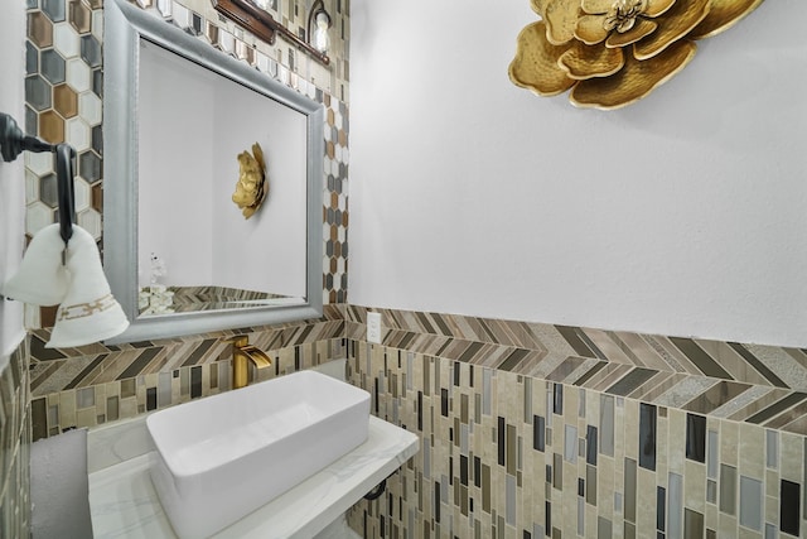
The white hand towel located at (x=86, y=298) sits 69.2 centimetres from the camera.
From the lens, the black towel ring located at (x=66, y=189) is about 65.9 centimetres away.
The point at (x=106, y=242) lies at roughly 98.9 centimetres from the camera.
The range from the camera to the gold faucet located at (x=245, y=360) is 121.1 centimetres.
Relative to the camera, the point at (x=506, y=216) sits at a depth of 119.6 centimetres.
